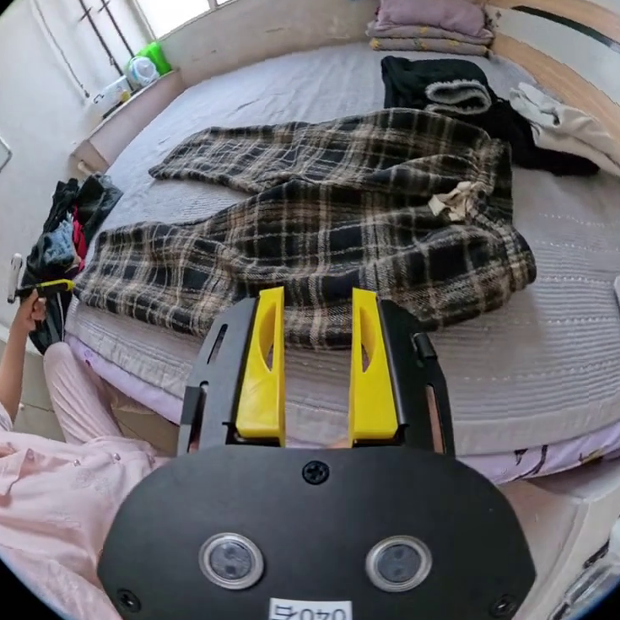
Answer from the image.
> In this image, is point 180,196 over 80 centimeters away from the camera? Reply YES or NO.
NO
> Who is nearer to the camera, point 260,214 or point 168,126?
Point 260,214
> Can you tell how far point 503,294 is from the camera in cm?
~21.2 centimeters
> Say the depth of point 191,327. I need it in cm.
~33.1 centimeters
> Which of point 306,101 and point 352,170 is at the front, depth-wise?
Point 352,170
